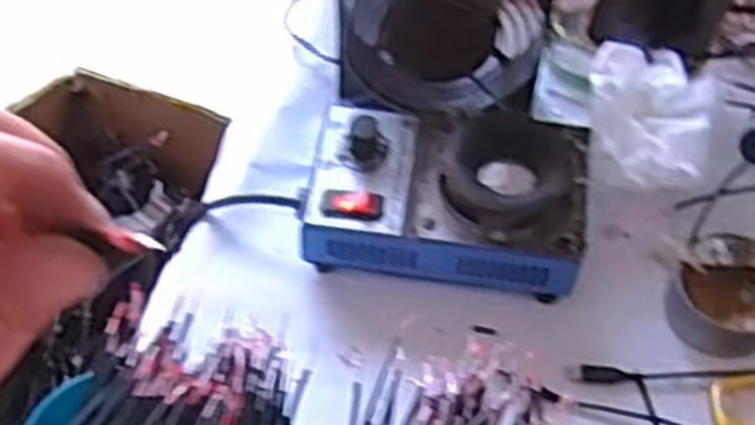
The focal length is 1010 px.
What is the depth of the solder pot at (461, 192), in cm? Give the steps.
Opposite edges: (309, 177), (587, 215)
Physical size ≈ 15.3 cm
Size in the image = sqrt((587 - 309)^2 + (215 - 177)^2) = 281 px
Distance from the camera = focal length * physical size / size in the image = 1010 * 15.3 / 281 = 55.0 cm
